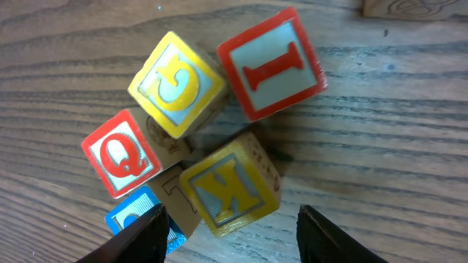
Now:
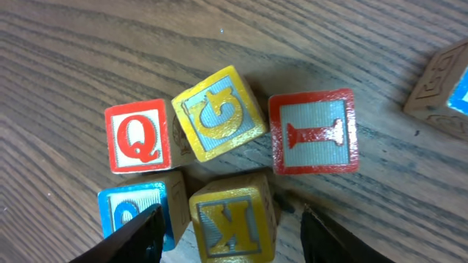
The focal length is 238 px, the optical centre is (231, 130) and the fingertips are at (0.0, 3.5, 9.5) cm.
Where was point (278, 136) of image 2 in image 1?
[239, 83]
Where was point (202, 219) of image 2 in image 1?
[198, 193]
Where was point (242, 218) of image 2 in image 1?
[235, 178]
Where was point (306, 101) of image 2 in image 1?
[252, 37]
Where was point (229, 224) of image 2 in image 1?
[225, 188]
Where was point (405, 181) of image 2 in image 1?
[390, 86]
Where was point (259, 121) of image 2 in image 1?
[216, 76]
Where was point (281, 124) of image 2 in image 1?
[237, 70]
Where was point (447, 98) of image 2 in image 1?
out of view
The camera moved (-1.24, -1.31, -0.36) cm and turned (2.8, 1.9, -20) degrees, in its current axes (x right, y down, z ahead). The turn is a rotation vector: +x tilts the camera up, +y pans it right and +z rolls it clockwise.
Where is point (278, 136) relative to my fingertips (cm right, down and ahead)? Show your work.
Same point in image 1: (239, 83)
Lens distortion: small
With the camera's turn undone = (239, 83) rotated by (-2.8, -1.9, 20) degrees = (245, 99)
Shift in y = 99 - 136 = -37 px
Pixels from centre = 99 - 130 = -31 px
Depth = (focal length * move down - pixels from centre * move ahead) / shift = (238 * (-1.31) - (-31) * (-0.36)) / (-37) = (-311.78 - 11.16) / (-37) = -322.94 / (-37) = 8.7 cm
Right of the camera = (x - centre x) * depth / focal length = (278 - 231) * 8.7 / 238 = 1.7 cm
Down from the camera = (y - centre y) * depth / focal length = (136 - 130) * 8.7 / 238 = 0.2 cm
Offset = (right, down, depth) - fingertips = (1.7, 0.2, 8.7) - (0.0, 3.5, 9.5) = (1.7, -3.3, -0.8) cm
Is that point where the fingertips would close? no
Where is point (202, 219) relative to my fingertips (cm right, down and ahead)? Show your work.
Same point in image 1: (198, 193)
Lens distortion: small
With the camera's turn undone = (198, 193) rotated by (-2.8, -1.9, 20) degrees = (168, 189)
Shift in x = 168 - 202 = -34 px
Pixels from centre = 168 - 231 = -63 px
Depth = (focal length * move right - pixels from centre * move ahead) / shift = (238 * (-1.24) - (-63) * (-0.36)) / (-34) = (-295.12 - 22.68) / (-34) = -317.8 / (-34) = 9.3 cm
Right of the camera = (x - centre x) * depth / focal length = (202 - 231) * 9.3 / 238 = -1.1 cm
Down from the camera = (y - centre y) * depth / focal length = (219 - 130) * 9.3 / 238 = 3.5 cm
Offset = (right, down, depth) - fingertips = (-1.1, 3.5, 9.3) - (0.0, 3.5, 9.5) = (-1.1, 0.0, -0.2) cm
Is that point where the fingertips would close? yes
